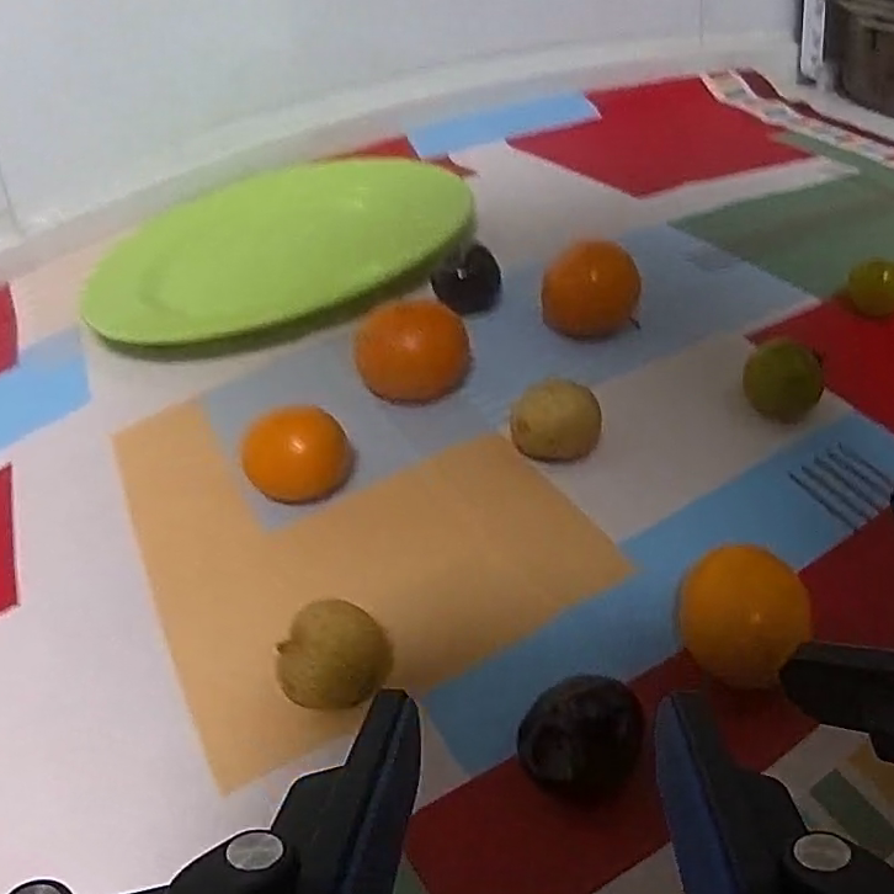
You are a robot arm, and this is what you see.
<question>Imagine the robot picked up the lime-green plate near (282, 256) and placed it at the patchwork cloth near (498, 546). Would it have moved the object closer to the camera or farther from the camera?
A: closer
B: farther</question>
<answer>A: closer</answer>
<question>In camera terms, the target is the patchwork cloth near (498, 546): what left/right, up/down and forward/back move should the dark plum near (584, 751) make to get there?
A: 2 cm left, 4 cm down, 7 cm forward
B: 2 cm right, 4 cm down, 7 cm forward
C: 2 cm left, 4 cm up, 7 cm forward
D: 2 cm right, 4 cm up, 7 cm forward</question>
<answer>C: 2 cm left, 4 cm up, 7 cm forward</answer>
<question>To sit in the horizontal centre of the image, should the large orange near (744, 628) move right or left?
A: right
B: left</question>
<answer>B: left</answer>
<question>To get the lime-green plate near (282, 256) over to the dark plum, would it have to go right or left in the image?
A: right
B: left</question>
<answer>A: right</answer>
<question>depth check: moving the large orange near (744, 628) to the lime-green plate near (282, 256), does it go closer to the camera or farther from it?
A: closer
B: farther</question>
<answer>B: farther</answer>
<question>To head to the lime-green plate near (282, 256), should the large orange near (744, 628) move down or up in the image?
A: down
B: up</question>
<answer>B: up</answer>
